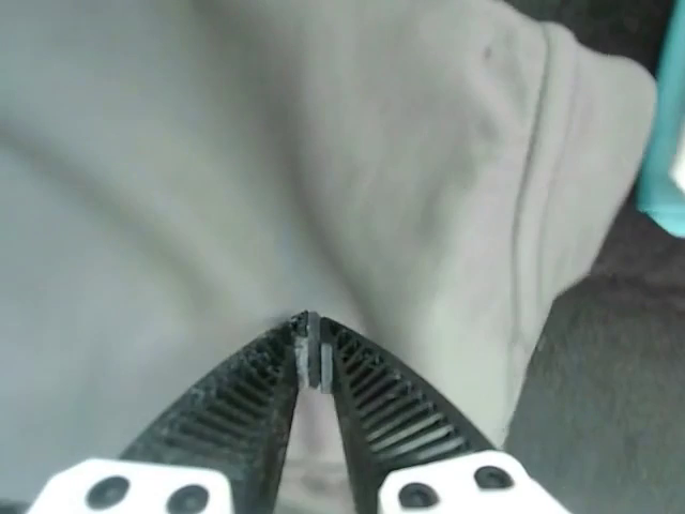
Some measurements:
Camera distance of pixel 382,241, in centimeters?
13.6 centimeters or so.
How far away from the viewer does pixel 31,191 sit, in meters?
Depth: 0.136 meters.
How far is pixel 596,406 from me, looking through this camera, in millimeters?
I'd say 159 millimeters.
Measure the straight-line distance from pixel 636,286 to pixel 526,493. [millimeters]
Around 102 millimeters.
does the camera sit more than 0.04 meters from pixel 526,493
yep
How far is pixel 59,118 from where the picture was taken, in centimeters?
It's roughly 13.1 centimeters from the lens.
